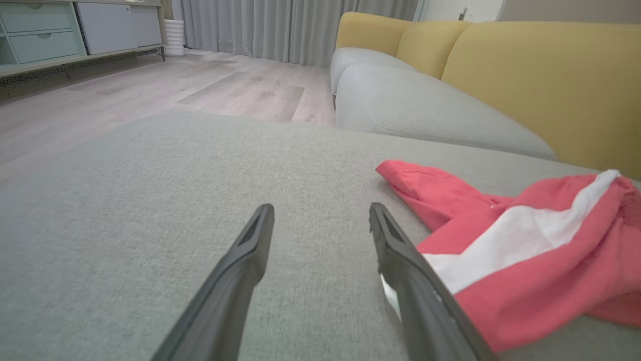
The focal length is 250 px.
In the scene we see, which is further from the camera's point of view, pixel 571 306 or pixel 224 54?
pixel 224 54

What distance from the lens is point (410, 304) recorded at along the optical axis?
7.1 centimetres

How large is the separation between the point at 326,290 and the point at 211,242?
9.6cm

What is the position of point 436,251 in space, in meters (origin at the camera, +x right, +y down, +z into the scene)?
(0.082, 0.042, 0.175)

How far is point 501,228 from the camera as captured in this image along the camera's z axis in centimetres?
16.6

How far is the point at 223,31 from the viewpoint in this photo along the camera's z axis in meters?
3.119

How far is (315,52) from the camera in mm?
3236

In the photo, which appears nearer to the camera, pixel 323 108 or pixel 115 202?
pixel 115 202

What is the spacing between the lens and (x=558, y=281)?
0.465ft

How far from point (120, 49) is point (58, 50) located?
53.1cm

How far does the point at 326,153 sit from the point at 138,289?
0.245 m

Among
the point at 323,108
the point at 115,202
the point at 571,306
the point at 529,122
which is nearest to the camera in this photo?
the point at 571,306

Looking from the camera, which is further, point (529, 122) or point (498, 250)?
point (529, 122)

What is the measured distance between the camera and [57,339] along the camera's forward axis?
12.8cm

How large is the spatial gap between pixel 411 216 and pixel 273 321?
0.515 feet

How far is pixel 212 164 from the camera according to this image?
0.277 metres

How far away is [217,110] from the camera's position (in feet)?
4.840

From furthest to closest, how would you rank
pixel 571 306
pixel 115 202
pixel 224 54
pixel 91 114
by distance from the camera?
pixel 224 54, pixel 91 114, pixel 115 202, pixel 571 306

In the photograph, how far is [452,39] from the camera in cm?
143.1

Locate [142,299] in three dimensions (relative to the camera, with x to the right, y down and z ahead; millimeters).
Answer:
(-114, 68, 151)

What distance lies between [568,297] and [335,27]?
3.635 metres

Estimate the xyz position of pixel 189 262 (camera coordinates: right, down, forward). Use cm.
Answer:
(-9.5, 5.1, 17.4)

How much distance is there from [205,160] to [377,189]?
0.661ft
